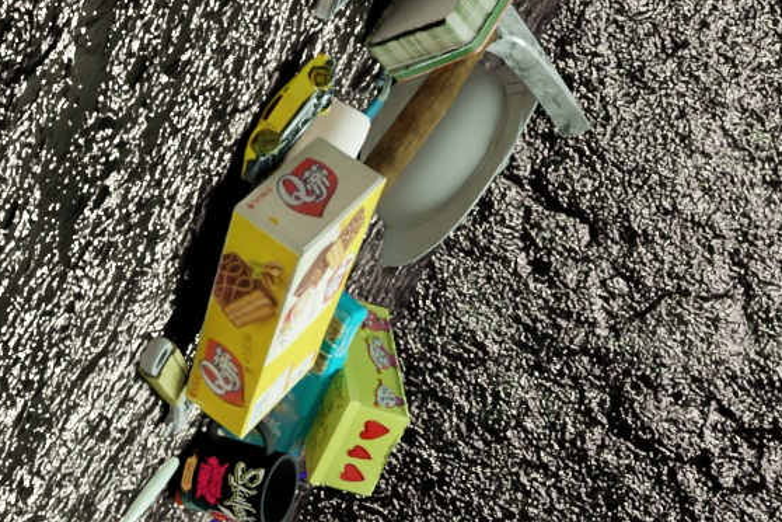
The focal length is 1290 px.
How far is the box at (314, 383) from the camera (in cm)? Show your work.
Endpoints: (366, 308), (267, 450)
Physical span ≈ 19.1 cm
Span in pixels = √((366 − 267)² + (450 − 308)²) = 173 px
Depth = focal length × physical span ÷ span in pixels = 1290 × 19.1 ÷ 173 = 142.4 cm
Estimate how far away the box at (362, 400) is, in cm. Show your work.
Endpoints: (387, 309), (311, 485)
Physical span ≈ 21.3 cm
Span in pixels = √((387 − 311)² + (485 − 309)²) = 192 px
Depth = focal length × physical span ÷ span in pixels = 1290 × 21.3 ÷ 192 = 143.1 cm
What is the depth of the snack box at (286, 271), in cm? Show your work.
Endpoints: (333, 145), (217, 424)
Physical span ≈ 22.8 cm
Span in pixels = √((333 − 217)² + (424 − 145)²) = 302 px
Depth = focal length × physical span ÷ span in pixels = 1290 × 22.8 ÷ 302 = 97.4 cm
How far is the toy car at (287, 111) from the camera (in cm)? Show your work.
Endpoints: (334, 63), (240, 173)
Physical span ≈ 10.1 cm
Span in pixels = √((334 − 240)² + (173 − 63)²) = 145 px
Depth = focal length × physical span ÷ span in pixels = 1290 × 10.1 ÷ 145 = 89.9 cm
